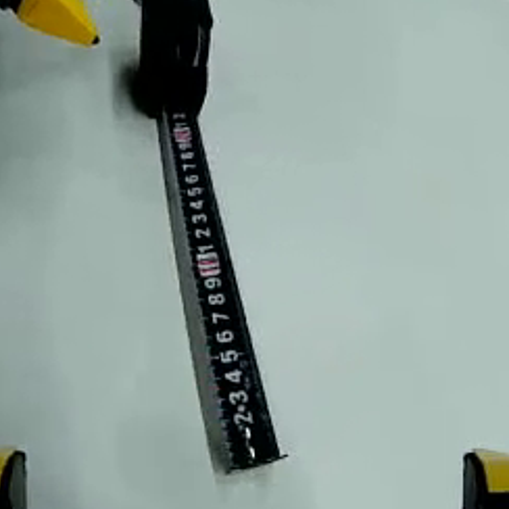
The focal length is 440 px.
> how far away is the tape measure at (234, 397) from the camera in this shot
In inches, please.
I'd estimate 7.5 inches.
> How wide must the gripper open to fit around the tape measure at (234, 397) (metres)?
Best guess: 0.025 metres.
